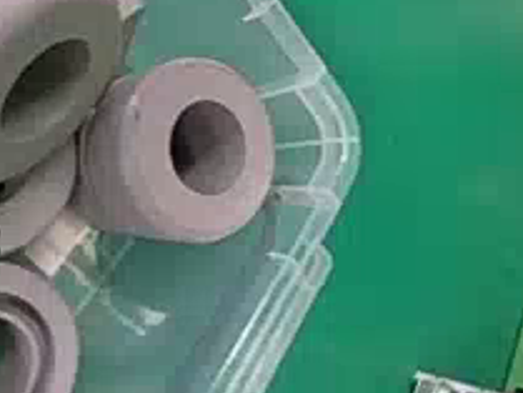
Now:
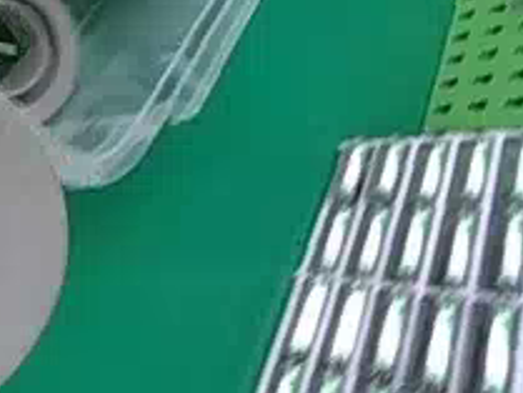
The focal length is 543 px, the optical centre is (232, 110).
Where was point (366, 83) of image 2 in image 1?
[451, 290]
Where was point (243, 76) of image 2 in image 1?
hidden
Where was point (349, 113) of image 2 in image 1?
[427, 332]
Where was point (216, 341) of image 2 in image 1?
out of view
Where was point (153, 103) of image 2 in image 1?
out of view
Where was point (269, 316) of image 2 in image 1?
out of view
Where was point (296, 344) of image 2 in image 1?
out of view
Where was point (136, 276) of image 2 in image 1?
out of view
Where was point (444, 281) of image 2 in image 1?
out of view
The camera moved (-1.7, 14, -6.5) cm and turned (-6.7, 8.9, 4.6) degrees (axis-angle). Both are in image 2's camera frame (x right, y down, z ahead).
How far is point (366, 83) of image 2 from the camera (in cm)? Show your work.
In image 1: (451, 290)
Lens distortion: small
Without the rotation = (451, 290) rotated by (6.7, -8.9, -4.6) degrees = (363, 202)
Parallax in y = 202 − 83 = 119 px
Pixels from centre = 202 − 110 = 92 px
Depth = (focal length × move down − pixels from centre × move ahead) / parallax = (543 × 14 − 92 × (-6.5)) / 119 = (7602 − (-598)) / 119 = 8200 / 119 = 68.9 cm
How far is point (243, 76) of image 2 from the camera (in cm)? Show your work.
In image 1: hidden, so can't triangulate
Estimated depth ≈ 52.7 cm
